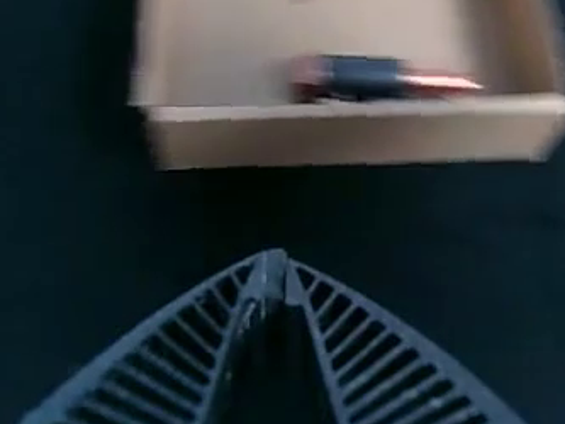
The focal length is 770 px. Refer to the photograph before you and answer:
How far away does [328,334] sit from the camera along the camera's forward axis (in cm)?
10.4

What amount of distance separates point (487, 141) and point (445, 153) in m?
0.017

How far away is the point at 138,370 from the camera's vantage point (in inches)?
4.00

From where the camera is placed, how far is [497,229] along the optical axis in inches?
11.50

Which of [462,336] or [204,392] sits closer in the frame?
[204,392]

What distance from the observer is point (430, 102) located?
0.264m

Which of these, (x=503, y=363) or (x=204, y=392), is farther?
(x=503, y=363)

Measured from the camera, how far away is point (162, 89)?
303 millimetres

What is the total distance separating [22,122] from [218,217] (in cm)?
8.3

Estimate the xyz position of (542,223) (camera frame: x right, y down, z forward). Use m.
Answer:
(0.101, 0.005, 0.295)

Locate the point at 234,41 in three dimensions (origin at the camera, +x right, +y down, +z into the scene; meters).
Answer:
(-0.020, -0.071, 0.319)

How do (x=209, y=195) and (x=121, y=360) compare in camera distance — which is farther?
(x=209, y=195)

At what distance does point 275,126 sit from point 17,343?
0.359 ft

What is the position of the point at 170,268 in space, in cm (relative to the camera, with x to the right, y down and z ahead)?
(-3.9, 2.0, 27.7)

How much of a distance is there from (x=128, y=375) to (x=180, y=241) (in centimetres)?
18.2

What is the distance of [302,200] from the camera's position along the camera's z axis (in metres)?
0.291

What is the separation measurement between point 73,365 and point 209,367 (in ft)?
0.554

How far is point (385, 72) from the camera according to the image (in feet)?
0.967

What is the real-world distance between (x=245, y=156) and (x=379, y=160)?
0.173ft

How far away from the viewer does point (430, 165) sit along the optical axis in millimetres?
301

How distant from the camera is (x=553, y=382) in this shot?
268mm
